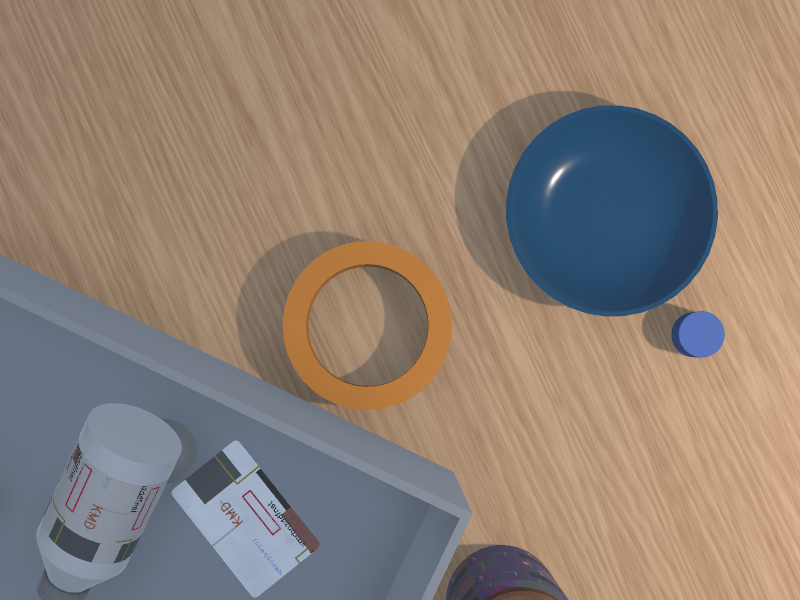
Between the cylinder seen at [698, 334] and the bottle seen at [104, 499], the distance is 15 inches.
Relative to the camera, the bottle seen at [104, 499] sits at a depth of 29 inches.
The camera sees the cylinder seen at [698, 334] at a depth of 32 inches.
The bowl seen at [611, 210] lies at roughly 33 inches from the camera.
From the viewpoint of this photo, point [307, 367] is 32 inches away.
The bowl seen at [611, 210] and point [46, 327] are 14 inches apart.
